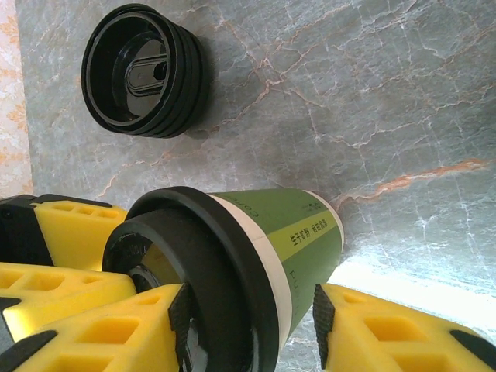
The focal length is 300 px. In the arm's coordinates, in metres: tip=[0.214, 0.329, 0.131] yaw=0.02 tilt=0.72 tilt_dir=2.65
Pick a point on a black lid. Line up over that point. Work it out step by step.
Black lid: pixel (145, 79)
Spot straight below the gripper: (252, 297)
Offset right in the picture ≈ -0.150 m
Offset up in the picture ≈ 0.095 m
Picture right, in the arm's axes = (cos(yaw), sin(yaw)) = (cos(0.02), sin(0.02)) = (1.000, 0.020)
Picture up, in the arm's axes = (-sin(yaw), cos(yaw)) = (-0.020, 1.000)
Move = offset right * picture right + offset up * picture up = -0.150 * (1.000, 0.020) + 0.095 * (-0.020, 1.000) = (-0.152, 0.092) m
New position = tip + move = (0.214, 0.329) + (-0.152, 0.092) = (0.062, 0.421) m
Length of the move = sqrt((-0.152)^2 + 0.092^2) = 0.178 m
Already lined up (within 0.02 m)? 0.178 >= 0.02, so no
